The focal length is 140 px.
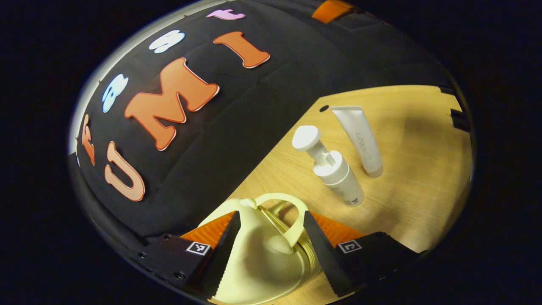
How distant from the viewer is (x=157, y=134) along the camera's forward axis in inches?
7.75

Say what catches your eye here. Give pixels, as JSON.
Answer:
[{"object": "white pump bottle", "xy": [334, 171]}, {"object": "white tube", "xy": [360, 140]}, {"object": "wooden table", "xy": [423, 169]}, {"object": "small cream suitcase", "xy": [258, 258]}]

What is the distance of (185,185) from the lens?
24.9cm

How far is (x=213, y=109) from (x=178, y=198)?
23.8 centimetres

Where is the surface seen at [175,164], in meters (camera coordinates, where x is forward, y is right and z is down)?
(0.229, -0.196, 0.021)

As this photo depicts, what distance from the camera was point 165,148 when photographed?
21.1cm

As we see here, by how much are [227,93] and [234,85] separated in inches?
0.99

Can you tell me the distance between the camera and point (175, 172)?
9.14 inches

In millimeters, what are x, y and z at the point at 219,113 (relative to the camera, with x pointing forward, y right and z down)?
(246, -101, -94)

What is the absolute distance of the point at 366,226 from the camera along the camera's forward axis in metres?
0.166

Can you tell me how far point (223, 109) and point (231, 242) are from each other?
0.254m

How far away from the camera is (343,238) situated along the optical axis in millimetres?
79

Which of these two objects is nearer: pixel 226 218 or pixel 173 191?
pixel 226 218

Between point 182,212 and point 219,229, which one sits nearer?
point 219,229

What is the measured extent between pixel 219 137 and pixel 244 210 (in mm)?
176

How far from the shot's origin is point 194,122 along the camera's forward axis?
0.226 metres

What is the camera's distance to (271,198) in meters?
0.269
